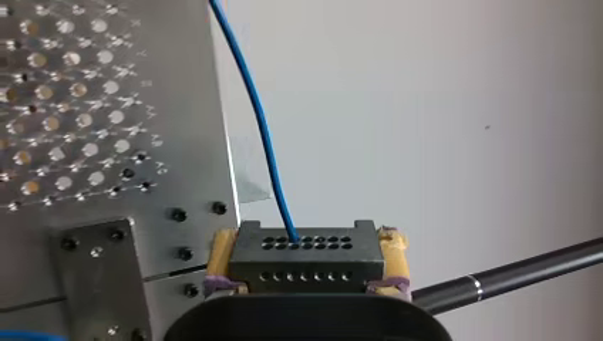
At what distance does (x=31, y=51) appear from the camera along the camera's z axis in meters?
0.268

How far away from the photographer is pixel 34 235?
0.284m

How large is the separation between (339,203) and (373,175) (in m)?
0.044

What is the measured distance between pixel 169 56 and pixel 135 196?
0.101 metres

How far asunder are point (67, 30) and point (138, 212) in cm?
12.7

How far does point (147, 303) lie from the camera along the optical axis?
12.32 inches

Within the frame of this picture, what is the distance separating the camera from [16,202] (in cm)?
27.7

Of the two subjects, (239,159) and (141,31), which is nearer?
(141,31)

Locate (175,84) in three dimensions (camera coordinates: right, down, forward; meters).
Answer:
(-0.090, -0.069, 0.301)

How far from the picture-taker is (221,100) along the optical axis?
314 millimetres

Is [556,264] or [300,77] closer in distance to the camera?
[300,77]

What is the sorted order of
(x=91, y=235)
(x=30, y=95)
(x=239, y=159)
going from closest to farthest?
(x=30, y=95) → (x=91, y=235) → (x=239, y=159)

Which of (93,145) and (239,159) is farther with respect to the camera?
(239,159)

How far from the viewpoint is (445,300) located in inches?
17.96

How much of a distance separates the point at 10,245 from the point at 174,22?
0.183 metres

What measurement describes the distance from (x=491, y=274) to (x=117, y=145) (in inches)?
16.00

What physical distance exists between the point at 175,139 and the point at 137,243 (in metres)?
0.079

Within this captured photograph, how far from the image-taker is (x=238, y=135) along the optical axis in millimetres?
355

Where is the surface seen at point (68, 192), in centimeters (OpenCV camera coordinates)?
(-15.7, 0.7, 28.7)

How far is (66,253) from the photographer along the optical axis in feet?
0.948

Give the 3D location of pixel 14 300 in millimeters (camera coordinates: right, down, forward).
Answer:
(-192, 79, 286)

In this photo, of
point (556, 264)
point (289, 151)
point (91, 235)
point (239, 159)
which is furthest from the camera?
point (556, 264)

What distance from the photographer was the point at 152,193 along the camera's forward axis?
12.08 inches
